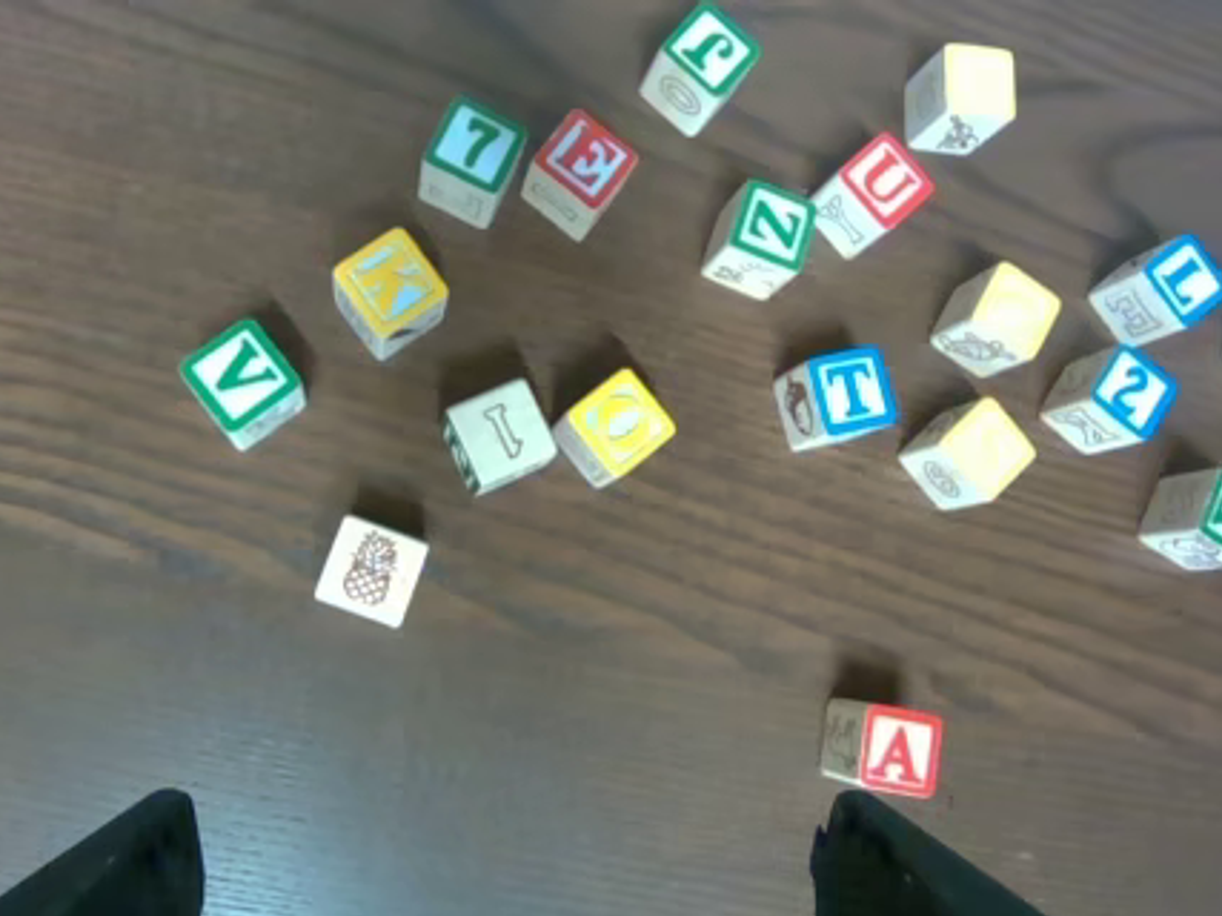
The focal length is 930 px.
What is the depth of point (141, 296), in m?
0.339
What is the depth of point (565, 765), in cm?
34.2
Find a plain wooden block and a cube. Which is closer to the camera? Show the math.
Plain wooden block: pixel (963, 87), depth ≈ 36.8 cm
Cube: pixel (238, 373), depth ≈ 31.1 cm
Compare the depths: 31.1 < 36.8
Answer: cube
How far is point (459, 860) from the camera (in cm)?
33.3
